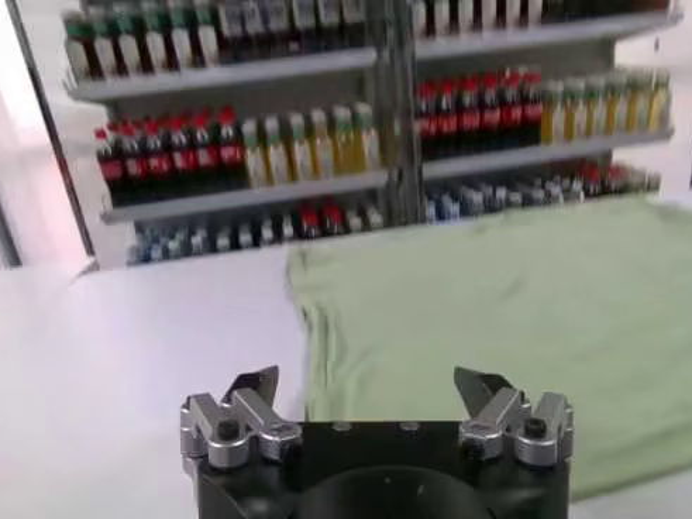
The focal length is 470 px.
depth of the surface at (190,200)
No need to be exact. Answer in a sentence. That's 55 in.
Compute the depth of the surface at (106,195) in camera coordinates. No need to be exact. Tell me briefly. Roughly 56 in.
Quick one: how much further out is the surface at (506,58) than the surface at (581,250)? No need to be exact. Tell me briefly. 46 in, approximately.
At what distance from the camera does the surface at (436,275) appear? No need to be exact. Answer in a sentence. It's roughly 21 in from the lens.
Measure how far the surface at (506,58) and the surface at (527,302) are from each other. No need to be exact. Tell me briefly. Estimated: 61 in.
